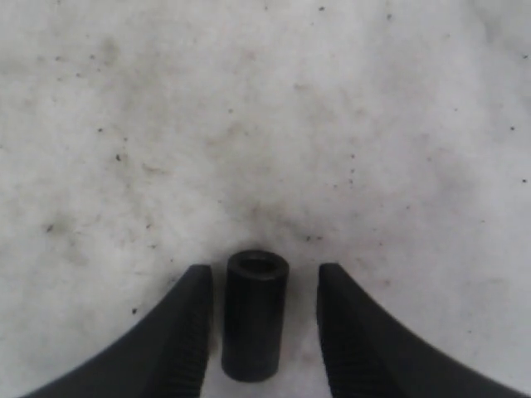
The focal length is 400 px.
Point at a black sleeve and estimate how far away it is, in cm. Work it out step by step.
Location: (253, 314)
Opposite edges: (249, 381), (259, 250)
Apparent size = √((259 − 249)² + (381 − 250)²) = 131 px
Physical size ≈ 3.8 cm
Distance = focal length × physical size / apparent size = 400 × 3.8 / 131 = 11.6 cm
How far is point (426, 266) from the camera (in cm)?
13.7
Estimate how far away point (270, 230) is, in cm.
12.7
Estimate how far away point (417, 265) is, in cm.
13.6
